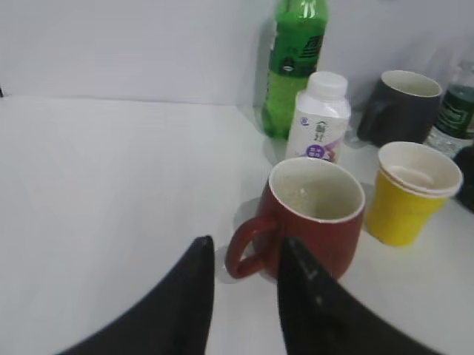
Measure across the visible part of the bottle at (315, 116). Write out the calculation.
Physical size ≈ 5.5 cm
Edges: (295, 113), (347, 122)
Apparent size = √((347 − 295)² + (122 − 113)²) = 53 px
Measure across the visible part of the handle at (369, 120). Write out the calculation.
Physical size ≈ 5.3 cm
Edges: (359, 138), (380, 102)
Apparent size = √((380 − 359)² + (138 − 102)²) = 42 px
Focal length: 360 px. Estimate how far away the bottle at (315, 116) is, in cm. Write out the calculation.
Depth = focal length × physical size / apparent size = 360 × 5.5 / 53 = 37.4 cm
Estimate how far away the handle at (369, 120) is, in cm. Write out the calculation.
Depth = focal length × physical size / apparent size = 360 × 5.3 / 42 = 45.4 cm
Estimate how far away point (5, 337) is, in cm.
25.5
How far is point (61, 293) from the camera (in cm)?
28.7
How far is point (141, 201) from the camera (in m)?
0.380
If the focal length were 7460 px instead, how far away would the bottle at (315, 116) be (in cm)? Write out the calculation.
Depth = focal length × physical size / apparent size = 7460 × 5.5 / 53 = 774.2 cm
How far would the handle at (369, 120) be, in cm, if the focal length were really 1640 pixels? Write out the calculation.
Depth = focal length × physical size / apparent size = 1640 × 5.3 / 42 = 207.0 cm
